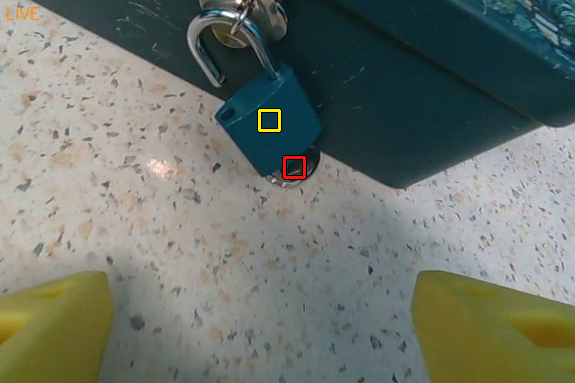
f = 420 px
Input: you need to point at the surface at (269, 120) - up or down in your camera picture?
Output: Up from the camera's view.
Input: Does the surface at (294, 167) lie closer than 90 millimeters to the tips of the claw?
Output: yes
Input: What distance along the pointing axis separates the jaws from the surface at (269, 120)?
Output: Still 38 millimeters.
